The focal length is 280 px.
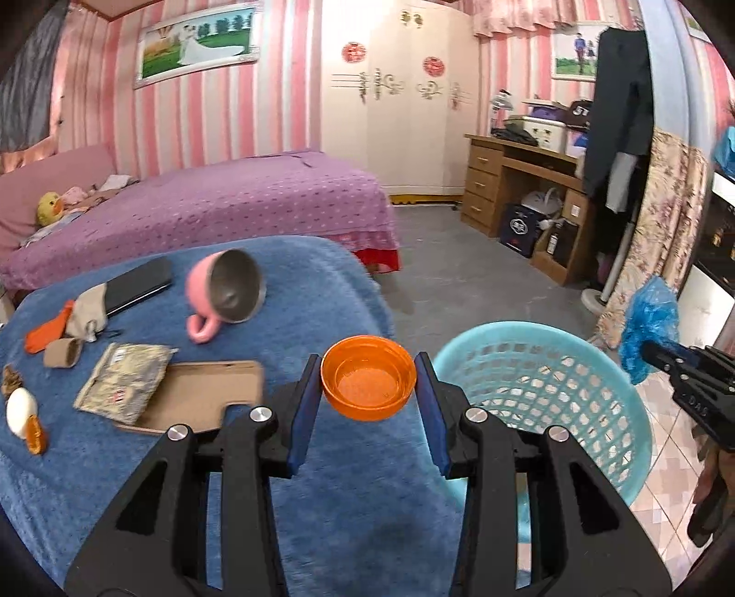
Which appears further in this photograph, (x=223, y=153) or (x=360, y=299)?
(x=223, y=153)

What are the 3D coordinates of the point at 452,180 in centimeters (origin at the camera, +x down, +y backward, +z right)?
(-112.0, -259.5, 85.4)

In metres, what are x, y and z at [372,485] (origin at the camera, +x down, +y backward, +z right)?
(0.122, -0.151, 0.004)

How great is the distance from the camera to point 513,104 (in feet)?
5.385

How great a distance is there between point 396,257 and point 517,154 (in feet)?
4.235

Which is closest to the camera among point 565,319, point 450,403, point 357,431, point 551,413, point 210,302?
point 450,403

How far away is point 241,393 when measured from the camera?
206 millimetres

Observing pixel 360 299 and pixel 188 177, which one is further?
pixel 188 177

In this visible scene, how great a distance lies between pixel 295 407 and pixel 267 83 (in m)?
3.028

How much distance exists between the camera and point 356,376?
11.5cm

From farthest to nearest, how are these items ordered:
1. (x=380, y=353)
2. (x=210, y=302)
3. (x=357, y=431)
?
(x=210, y=302), (x=357, y=431), (x=380, y=353)

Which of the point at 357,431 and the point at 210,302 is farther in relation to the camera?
the point at 210,302

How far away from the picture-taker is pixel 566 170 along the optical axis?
125.3 cm

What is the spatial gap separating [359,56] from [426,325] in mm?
2191

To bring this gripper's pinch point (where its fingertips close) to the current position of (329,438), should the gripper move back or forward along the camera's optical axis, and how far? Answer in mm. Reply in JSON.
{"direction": "forward", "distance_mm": 50}

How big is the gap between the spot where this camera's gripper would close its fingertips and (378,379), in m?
0.018

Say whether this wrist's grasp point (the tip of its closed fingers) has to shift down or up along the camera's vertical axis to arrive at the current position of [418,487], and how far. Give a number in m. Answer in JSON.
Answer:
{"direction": "down", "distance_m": 0.092}

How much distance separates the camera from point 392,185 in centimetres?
247.0

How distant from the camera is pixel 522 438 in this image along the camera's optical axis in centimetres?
6.7

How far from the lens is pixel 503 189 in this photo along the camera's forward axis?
1763 millimetres

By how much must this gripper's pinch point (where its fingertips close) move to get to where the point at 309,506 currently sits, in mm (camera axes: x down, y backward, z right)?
(97, -6, -35)

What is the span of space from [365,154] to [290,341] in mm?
2321

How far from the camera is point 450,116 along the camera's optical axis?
2243mm

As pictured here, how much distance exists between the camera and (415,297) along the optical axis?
1261 mm

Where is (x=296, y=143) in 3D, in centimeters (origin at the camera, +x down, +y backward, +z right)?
(-149.7, -252.8, -70.6)

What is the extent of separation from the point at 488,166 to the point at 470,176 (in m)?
0.224

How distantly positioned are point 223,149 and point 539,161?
273.5cm
